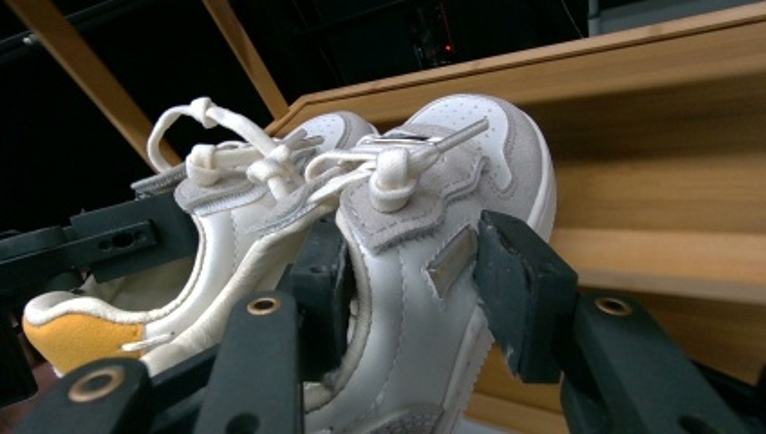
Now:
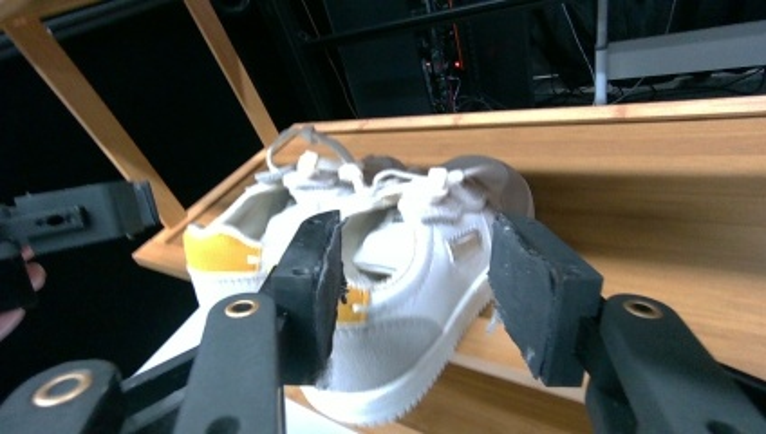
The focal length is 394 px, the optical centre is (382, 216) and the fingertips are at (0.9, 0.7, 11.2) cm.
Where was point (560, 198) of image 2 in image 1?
[602, 114]
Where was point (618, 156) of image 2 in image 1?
[663, 69]
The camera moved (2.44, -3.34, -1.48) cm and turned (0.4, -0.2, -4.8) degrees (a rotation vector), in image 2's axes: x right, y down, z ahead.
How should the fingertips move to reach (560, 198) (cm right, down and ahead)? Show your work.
Same point in image 1: (602, 114)
Lens distortion: small
Without the rotation = (602, 114) rotated by (-0.4, 0.2, 4.8) degrees = (611, 136)
Parallax in y = 136 - 198 = -62 px
Pixels from centre = 136 - 216 = -80 px
Depth = (focal length * move down - pixels from centre * move ahead) / parallax = (394 * (-3.34) - (-80) * (-1.48)) / (-62) = (-1315.96 - 118.4) / (-62) = -1434.36 / (-62) = 23.1 cm
Right of the camera = (x - centre x) * depth / focal length = (560 - 382) * 23.1 / 394 = 10.4 cm
Down from the camera = (y - centre y) * depth / focal length = (198 - 216) * 23.1 / 394 = -1.1 cm
From the fingertips = (right, down, depth) - fingertips = (10.4, -1.1, 23.1) - (0.9, 0.7, 11.2) = (9.5, -1.8, 11.9) cm
Would the fingertips close on that exact spot? no
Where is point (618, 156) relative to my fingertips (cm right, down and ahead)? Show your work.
Same point in image 1: (663, 69)
Lens distortion: small
Without the rotation = (663, 69) rotated by (-0.4, 0.2, 4.8) degrees = (676, 96)
Parallax in y = 96 - 156 = -60 px
Pixels from centre = 96 - 216 = -120 px
Depth = (focal length * move down - pixels from centre * move ahead) / parallax = (394 * (-3.34) - (-120) * (-1.48)) / (-60) = (-1315.96 - 177.6) / (-60) = -1493.56 / (-60) = 24.9 cm
Right of the camera = (x - centre x) * depth / focal length = (618 - 382) * 24.9 / 394 = 14.9 cm
Down from the camera = (y - centre y) * depth / focal length = (156 - 216) * 24.9 / 394 = -3.8 cm
From the fingertips = (right, down, depth) - fingertips = (14.9, -3.8, 24.9) - (0.9, 0.7, 11.2) = (14.0, -4.5, 13.7) cm
Would the fingertips close on that exact spot? no
